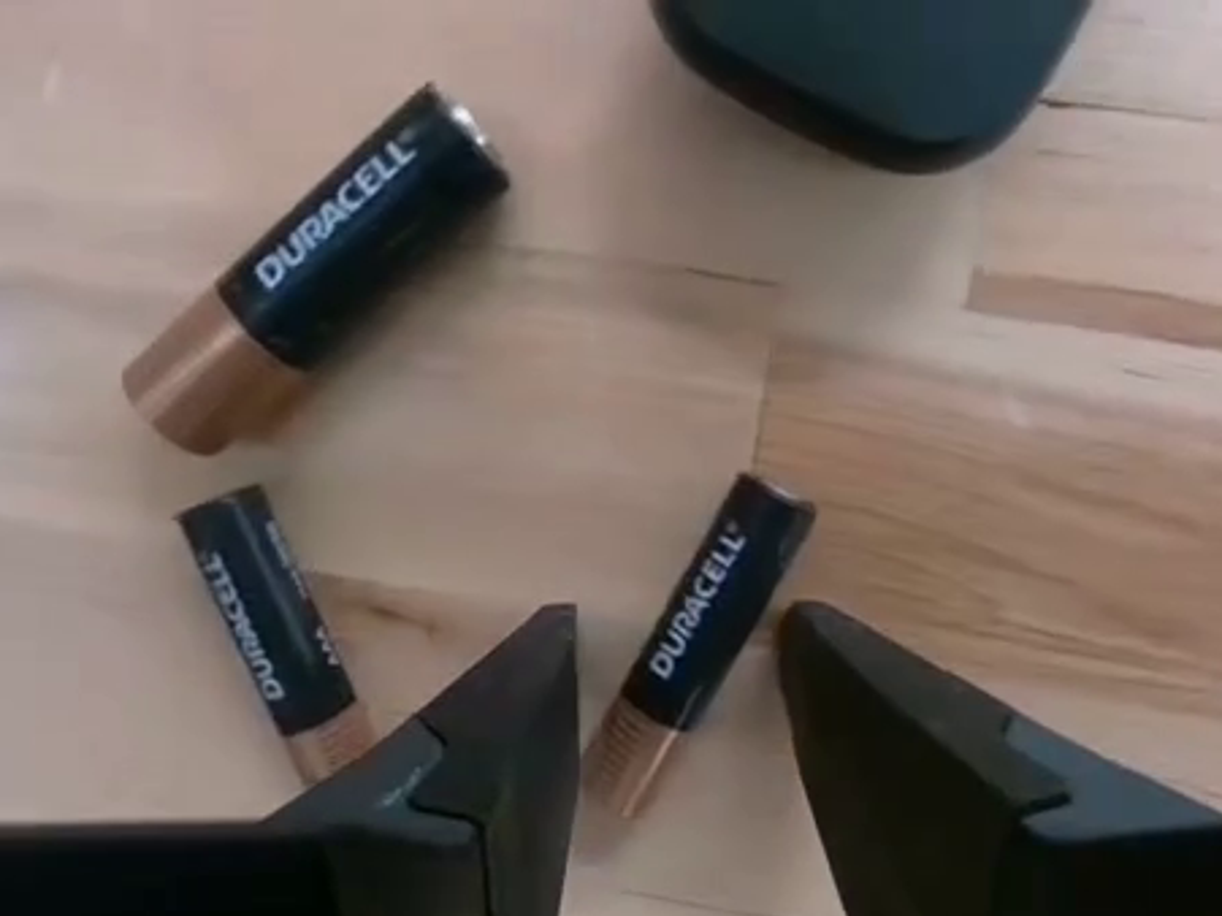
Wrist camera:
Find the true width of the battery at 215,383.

Somewhere near 13 mm.

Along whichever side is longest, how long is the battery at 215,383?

Looks like 48 mm.

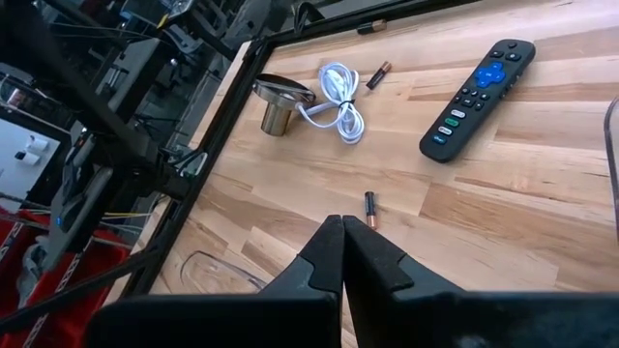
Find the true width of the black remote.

Somewhere near 38 mm.

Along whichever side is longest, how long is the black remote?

Looks like 140 mm.

